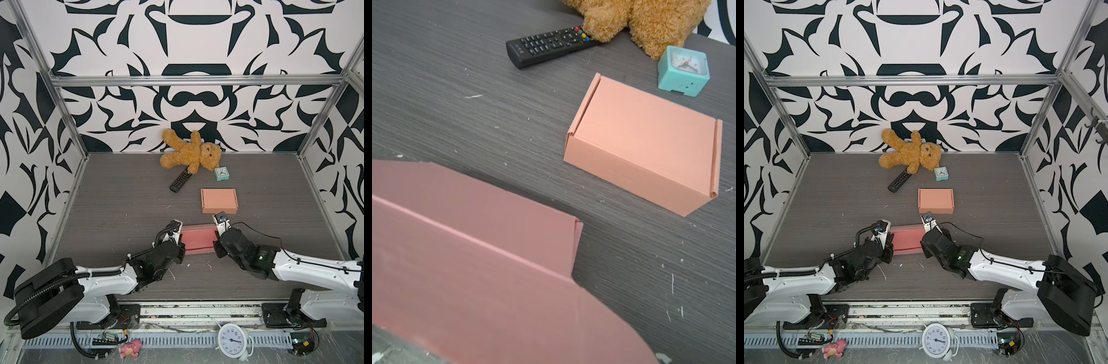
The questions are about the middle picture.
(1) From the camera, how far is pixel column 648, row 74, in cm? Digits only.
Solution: 33.0
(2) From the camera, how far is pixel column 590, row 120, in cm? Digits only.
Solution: 22.0
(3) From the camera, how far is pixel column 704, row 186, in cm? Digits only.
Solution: 19.6
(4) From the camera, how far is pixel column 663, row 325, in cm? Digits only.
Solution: 17.8
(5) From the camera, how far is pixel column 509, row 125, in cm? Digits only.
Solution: 26.3
